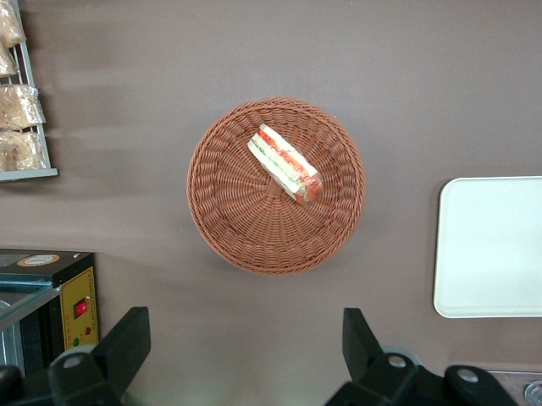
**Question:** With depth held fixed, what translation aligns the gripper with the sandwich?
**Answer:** right 31 mm, then up 62 mm

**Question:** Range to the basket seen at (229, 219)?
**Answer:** around 593 mm

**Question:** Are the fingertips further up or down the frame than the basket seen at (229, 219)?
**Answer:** down

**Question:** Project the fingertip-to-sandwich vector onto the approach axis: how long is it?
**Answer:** around 331 mm

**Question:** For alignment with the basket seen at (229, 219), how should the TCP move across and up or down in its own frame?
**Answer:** left 65 mm, then down 41 mm

